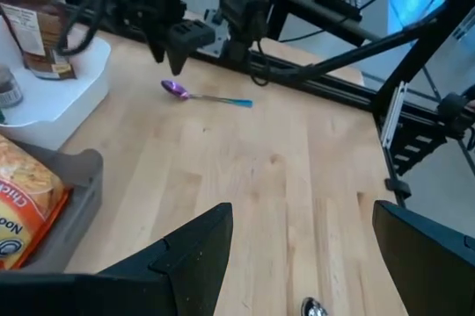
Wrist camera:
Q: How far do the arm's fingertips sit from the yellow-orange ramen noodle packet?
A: ~0.329m
